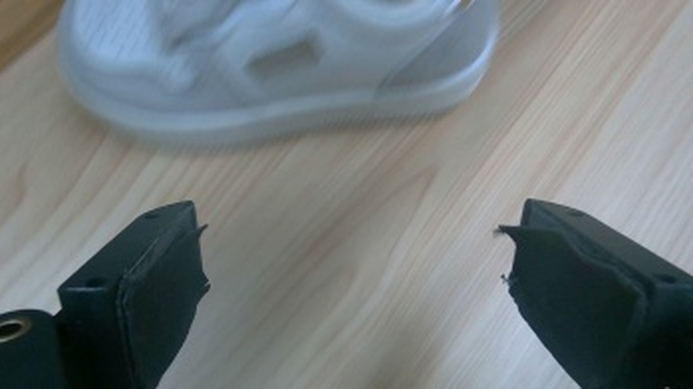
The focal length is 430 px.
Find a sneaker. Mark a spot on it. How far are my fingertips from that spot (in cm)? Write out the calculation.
Where the fingertips would meet: at (368, 246), depth: about 11.2 cm
Sneaker: at (277, 60), depth: about 14.3 cm
Forward = object depth - fingertip depth = 14.3 - 11.2 = 3.1 cm
Right of the fingertips: about -2.7 cm
Down from the fingertips: about -6.1 cm
Distance = sqrt(forward^2 + right^2 + down^2) = sqrt(3.1^2 + (-2.7)^2 + (-6.1)^2) = 7.4 cm
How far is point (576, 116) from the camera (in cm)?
17.3
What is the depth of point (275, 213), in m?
0.167
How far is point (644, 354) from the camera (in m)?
0.069
